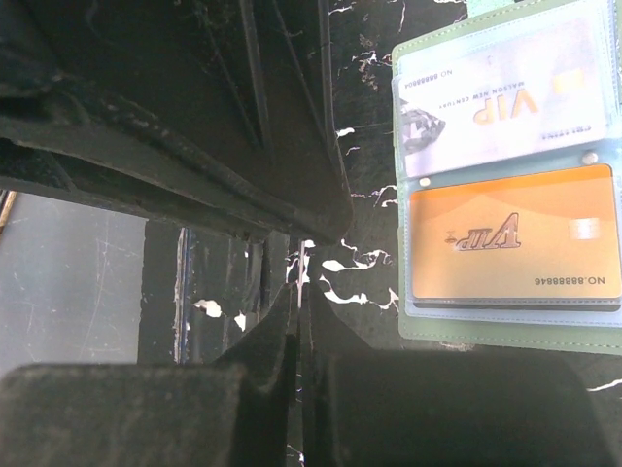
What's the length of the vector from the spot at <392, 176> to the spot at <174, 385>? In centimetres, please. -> I'd say 21.3 cm.
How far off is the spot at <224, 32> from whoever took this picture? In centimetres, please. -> Approximately 7.4 cm.
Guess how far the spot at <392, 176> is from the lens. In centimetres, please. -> Maybe 23.4 cm.
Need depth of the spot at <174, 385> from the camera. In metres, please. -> The depth is 0.032 m.
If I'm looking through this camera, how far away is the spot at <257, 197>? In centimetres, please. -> It's roughly 8.4 cm from the lens.
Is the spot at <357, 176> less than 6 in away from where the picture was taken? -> no
